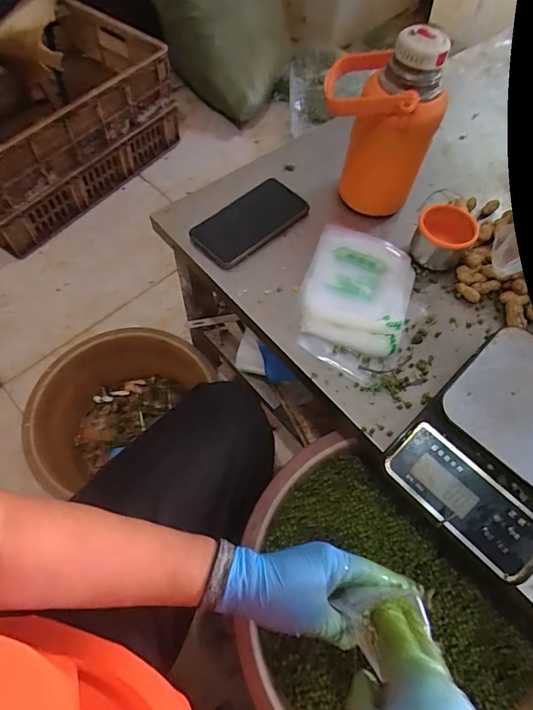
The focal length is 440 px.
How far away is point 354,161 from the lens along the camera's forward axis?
544 mm

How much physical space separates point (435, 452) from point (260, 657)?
0.860 feet

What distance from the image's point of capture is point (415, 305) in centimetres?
53.9

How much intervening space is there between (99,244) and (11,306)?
27.6cm

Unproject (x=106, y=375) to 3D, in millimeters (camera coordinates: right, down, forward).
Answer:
(-336, 42, 936)

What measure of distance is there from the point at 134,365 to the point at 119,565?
0.648 m

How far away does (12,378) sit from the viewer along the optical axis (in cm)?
97.3

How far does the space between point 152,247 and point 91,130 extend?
1.045ft

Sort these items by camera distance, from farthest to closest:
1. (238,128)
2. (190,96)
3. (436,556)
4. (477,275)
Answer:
(190,96)
(238,128)
(477,275)
(436,556)

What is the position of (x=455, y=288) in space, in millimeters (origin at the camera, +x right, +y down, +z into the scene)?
(235, -83, 551)

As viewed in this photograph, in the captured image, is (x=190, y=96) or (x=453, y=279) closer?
(x=453, y=279)

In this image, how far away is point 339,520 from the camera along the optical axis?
0.482 meters

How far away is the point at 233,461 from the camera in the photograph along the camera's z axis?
44.8cm

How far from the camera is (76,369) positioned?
0.880 m

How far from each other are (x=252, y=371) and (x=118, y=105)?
0.888 metres

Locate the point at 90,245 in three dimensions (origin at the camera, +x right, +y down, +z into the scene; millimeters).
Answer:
(-472, -293, 1192)

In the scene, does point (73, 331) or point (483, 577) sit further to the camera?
point (73, 331)

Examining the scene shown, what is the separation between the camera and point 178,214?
1.902 feet

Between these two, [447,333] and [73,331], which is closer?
[447,333]

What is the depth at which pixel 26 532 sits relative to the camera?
31.2 cm

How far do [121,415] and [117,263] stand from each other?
17.88 inches

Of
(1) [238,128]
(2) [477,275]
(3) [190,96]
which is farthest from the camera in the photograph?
(3) [190,96]

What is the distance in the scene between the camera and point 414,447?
0.419m
